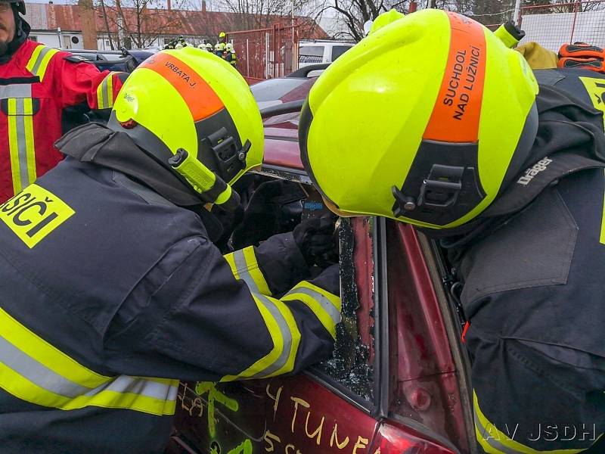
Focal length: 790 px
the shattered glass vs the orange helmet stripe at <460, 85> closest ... The orange helmet stripe.
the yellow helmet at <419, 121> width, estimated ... 26 cm.
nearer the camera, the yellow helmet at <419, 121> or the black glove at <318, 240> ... The yellow helmet.
